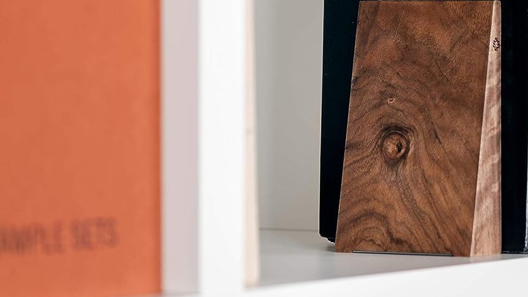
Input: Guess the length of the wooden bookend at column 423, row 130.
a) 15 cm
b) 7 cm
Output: a
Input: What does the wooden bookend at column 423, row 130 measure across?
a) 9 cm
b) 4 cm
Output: a
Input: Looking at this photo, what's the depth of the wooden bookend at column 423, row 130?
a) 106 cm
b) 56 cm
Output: a
